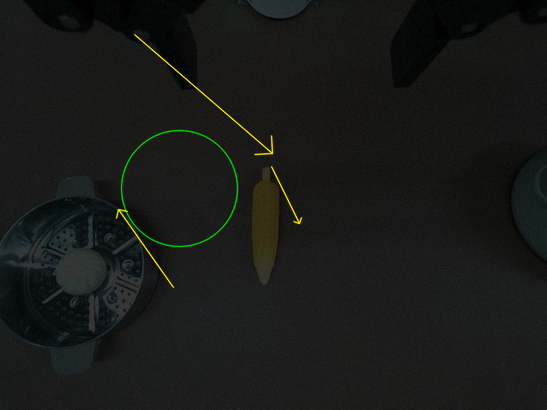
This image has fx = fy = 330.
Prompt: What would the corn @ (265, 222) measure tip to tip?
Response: around 0.209 m

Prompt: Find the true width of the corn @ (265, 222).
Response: Somewhere near 0.047 m.

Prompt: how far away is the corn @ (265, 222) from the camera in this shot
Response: It's roughly 0.567 m from the lens.

